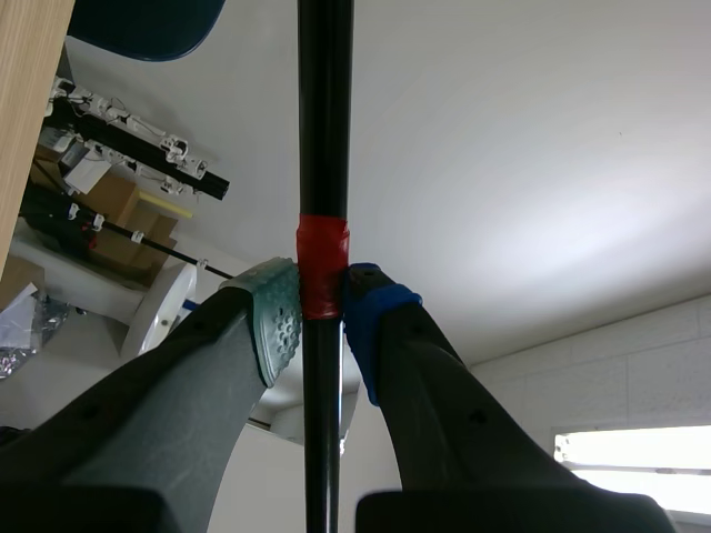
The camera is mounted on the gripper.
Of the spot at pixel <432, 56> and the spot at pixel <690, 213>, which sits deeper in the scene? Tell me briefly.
Looks like the spot at pixel <690, 213>.
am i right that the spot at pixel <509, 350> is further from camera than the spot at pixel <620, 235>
Yep.
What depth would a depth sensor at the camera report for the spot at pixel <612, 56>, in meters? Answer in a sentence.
That's 1.02 metres.
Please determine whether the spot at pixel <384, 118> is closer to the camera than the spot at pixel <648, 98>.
Nope.
